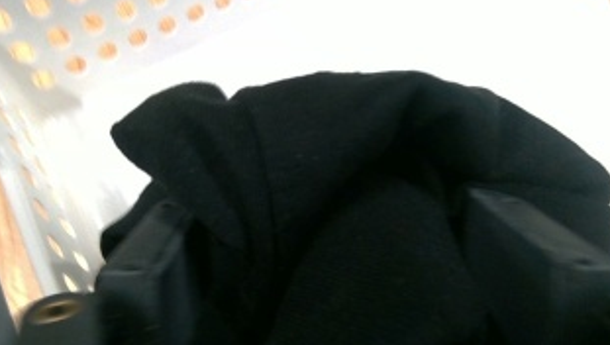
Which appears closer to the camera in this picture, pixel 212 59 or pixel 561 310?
pixel 561 310

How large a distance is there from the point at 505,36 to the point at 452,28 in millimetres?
28

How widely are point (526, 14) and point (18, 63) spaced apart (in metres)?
0.254

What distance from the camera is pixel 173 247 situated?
0.072 m

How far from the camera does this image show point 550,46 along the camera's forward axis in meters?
0.230

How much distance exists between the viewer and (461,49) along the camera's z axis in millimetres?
228

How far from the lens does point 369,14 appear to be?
0.240 m

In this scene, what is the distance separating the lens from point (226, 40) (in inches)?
8.99

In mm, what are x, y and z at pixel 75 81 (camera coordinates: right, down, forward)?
(-108, -43, 199)

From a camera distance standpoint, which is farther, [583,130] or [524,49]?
[524,49]

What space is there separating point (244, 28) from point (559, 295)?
0.676 feet

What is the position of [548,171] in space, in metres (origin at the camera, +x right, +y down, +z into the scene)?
(0.053, 0.000, 0.093)

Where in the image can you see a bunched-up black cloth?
(354,218)

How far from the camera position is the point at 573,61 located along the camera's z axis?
225mm

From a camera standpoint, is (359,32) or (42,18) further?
(359,32)

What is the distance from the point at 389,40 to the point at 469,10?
0.052 meters

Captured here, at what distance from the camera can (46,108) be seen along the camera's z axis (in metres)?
0.193

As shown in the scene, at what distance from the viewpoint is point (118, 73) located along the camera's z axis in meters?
0.209
